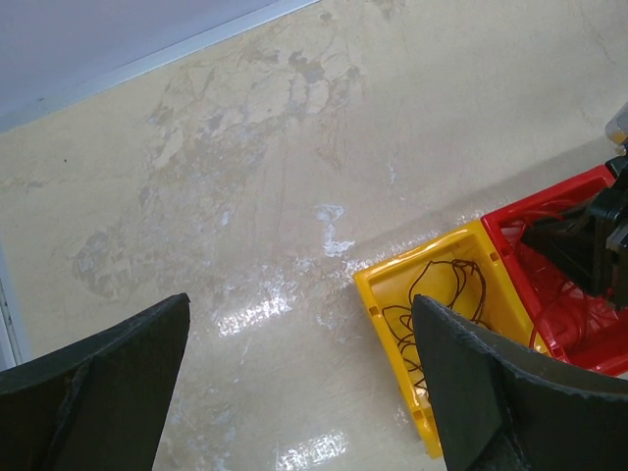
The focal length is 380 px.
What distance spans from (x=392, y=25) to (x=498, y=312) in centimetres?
34.4

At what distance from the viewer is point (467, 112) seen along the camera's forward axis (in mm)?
424

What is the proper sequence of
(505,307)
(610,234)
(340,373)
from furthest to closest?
(340,373)
(505,307)
(610,234)

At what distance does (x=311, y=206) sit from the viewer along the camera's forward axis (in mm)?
415

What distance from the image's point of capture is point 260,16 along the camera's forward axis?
18.05 inches

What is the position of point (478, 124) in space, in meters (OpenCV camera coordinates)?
(0.175, -0.127, 0.421)

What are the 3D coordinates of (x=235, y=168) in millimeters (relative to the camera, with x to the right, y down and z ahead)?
(-95, -79, 427)

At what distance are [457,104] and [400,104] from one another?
0.063 meters

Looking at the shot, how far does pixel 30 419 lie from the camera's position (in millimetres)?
65

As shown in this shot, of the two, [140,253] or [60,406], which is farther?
[140,253]

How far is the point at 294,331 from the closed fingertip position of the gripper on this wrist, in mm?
257

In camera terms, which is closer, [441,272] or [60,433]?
[60,433]

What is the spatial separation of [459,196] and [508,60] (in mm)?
173

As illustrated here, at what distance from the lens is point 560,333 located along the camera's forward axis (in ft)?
1.241

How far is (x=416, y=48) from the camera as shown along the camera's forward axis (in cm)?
44.0

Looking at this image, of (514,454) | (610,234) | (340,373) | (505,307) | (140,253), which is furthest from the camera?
(140,253)

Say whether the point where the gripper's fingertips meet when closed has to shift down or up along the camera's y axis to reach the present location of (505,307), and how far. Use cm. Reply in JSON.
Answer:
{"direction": "down", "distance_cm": 3.4}

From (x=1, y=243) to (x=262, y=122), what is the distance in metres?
0.325

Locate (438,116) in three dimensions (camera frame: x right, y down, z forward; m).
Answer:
(0.132, -0.137, 0.425)

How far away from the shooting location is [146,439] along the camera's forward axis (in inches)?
4.29

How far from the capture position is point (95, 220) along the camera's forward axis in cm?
42.5

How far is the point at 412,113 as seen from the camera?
0.427 metres

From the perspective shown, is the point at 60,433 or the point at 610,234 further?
the point at 610,234

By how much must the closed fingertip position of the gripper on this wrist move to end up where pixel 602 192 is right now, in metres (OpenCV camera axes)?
(0.189, -0.054, 0.094)

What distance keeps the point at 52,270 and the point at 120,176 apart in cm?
12.7

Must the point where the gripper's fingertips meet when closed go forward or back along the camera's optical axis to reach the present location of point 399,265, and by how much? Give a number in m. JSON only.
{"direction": "forward", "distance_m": 0.175}

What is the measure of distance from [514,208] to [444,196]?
0.094 metres
